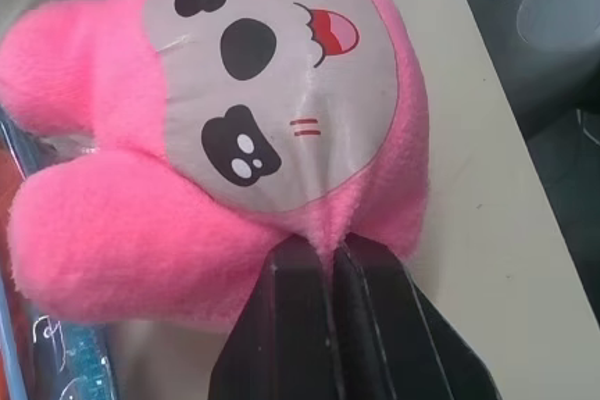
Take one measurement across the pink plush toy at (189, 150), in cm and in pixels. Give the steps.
Actual span ≈ 7.8 cm
Opposite edges: (15, 203), (422, 81)
Apparent span = √((422 - 15)² + (203 - 81)²) = 425 px
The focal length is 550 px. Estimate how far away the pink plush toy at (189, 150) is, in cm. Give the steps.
Distance = focal length × actual span / apparent span = 550 × 7.8 / 425 = 10.1 cm
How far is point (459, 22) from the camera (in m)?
0.204
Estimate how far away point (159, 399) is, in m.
0.149
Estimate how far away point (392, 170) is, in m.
0.099
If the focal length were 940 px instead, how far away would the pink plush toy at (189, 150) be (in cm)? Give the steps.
Distance = focal length × actual span / apparent span = 940 × 7.8 / 425 = 17.3 cm
